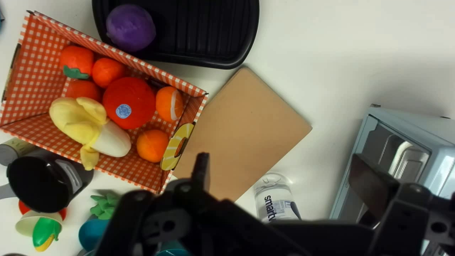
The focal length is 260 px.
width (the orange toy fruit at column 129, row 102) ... 76 mm
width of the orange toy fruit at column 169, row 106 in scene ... 43 mm
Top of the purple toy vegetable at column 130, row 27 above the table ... 70 mm
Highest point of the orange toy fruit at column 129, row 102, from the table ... 87 mm
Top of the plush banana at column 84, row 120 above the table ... 128 mm
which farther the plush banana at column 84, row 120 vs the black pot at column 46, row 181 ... the black pot
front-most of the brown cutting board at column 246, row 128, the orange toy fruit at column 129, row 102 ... the orange toy fruit
